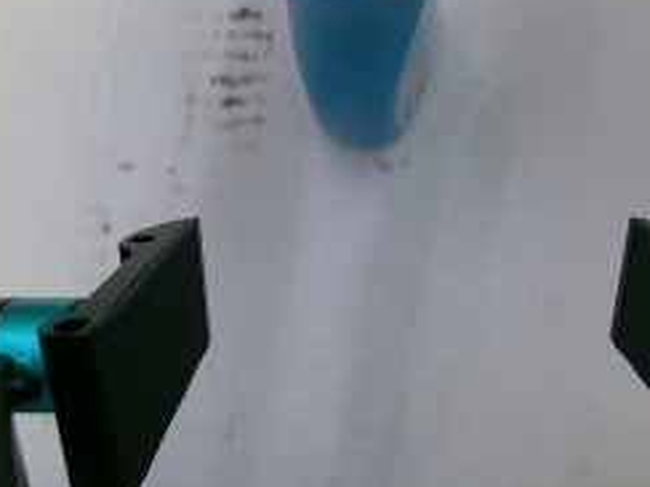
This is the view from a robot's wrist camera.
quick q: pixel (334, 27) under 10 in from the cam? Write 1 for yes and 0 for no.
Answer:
1
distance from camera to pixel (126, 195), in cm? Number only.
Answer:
28.7
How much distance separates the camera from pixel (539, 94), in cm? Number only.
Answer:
26.8
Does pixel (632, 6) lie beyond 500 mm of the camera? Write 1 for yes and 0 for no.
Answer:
0
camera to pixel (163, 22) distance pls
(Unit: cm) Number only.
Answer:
29.4
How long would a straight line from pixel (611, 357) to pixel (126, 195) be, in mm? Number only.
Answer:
239
